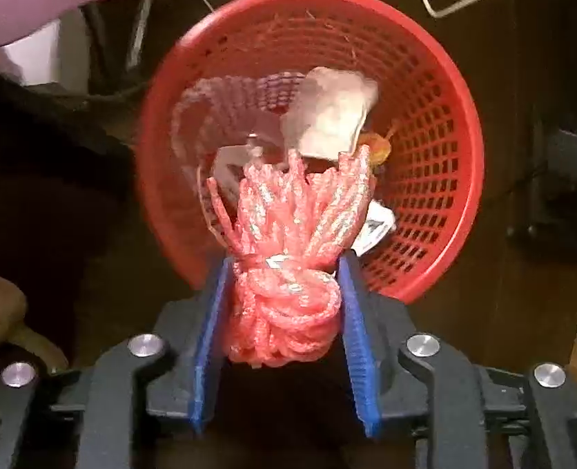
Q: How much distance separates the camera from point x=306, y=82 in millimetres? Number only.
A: 308
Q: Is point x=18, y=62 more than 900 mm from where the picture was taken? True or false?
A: False.
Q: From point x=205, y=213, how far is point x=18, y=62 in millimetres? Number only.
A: 411
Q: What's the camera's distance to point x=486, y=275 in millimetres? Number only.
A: 680
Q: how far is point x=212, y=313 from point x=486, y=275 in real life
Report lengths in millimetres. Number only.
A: 688
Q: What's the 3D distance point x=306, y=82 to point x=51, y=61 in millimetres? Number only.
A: 374
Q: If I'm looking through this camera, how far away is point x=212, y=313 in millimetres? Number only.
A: 96
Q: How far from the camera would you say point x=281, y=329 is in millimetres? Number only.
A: 109
